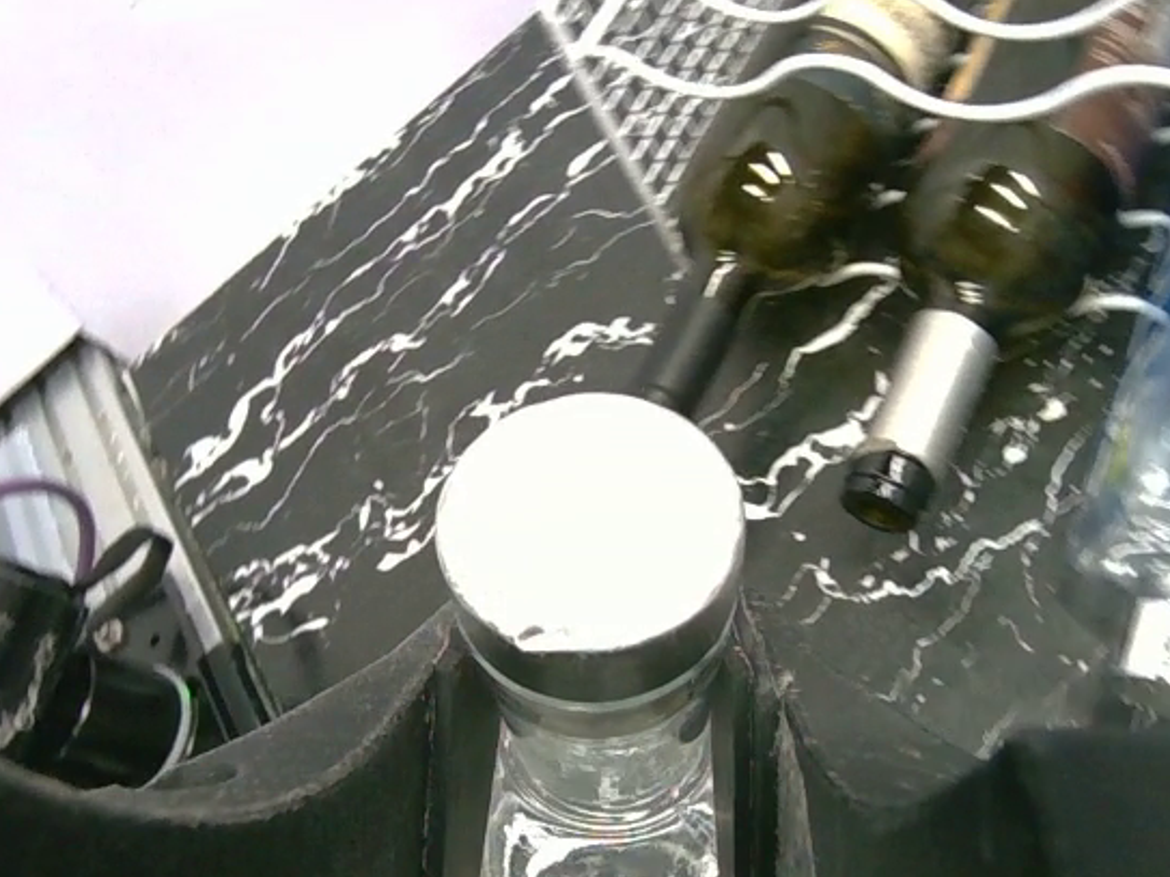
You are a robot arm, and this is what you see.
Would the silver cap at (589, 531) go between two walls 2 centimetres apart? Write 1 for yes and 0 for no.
0
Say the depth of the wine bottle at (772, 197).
~34.8 centimetres.
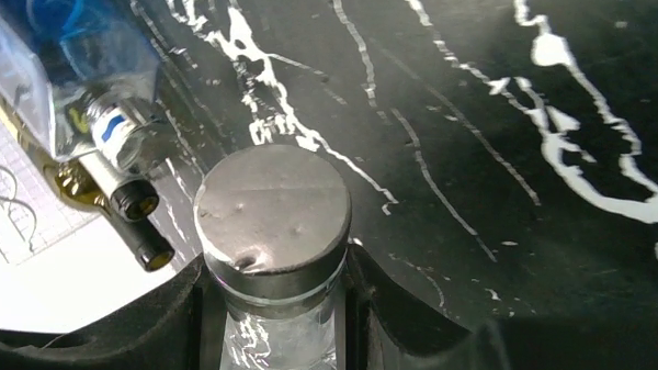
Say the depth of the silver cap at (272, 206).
~9.8 centimetres.
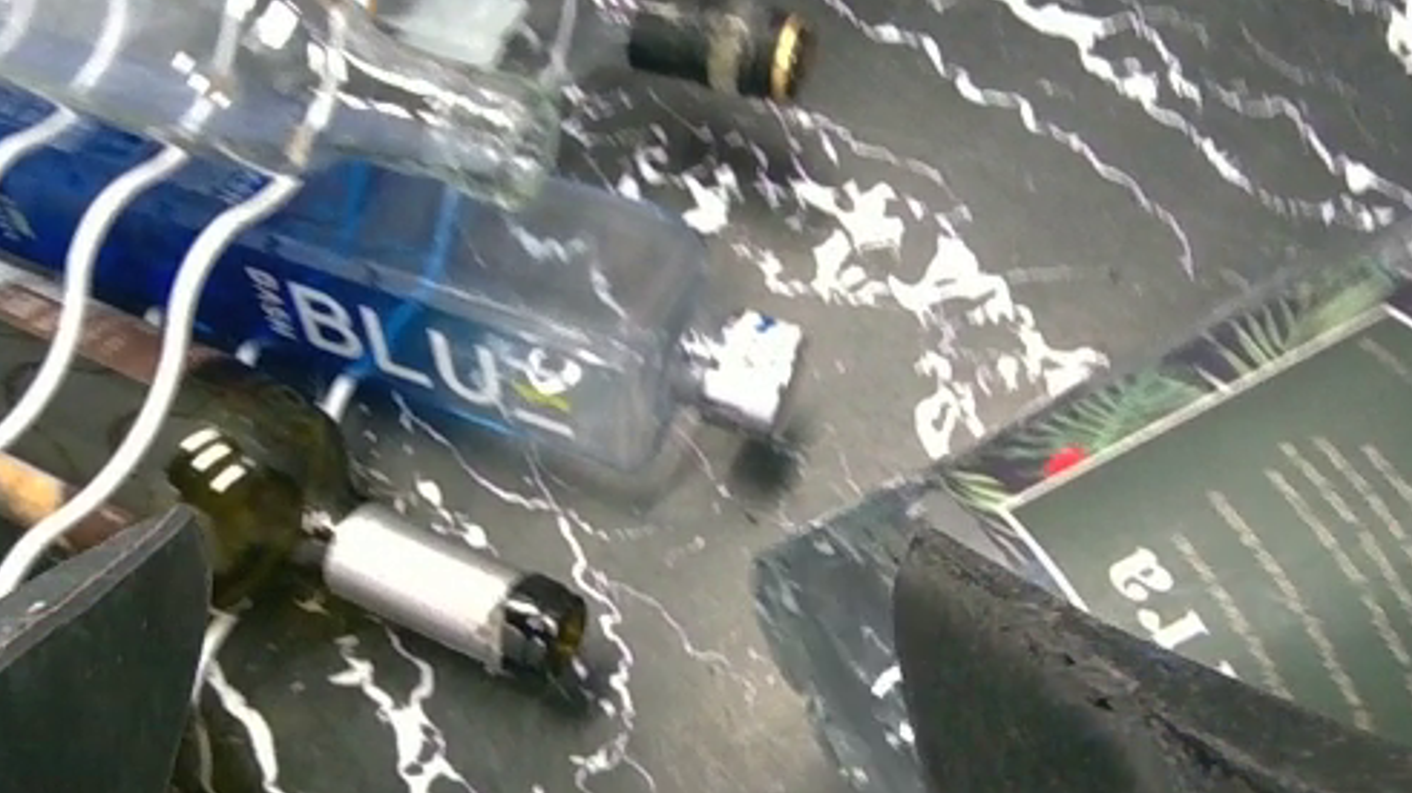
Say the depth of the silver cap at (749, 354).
~34.2 centimetres.
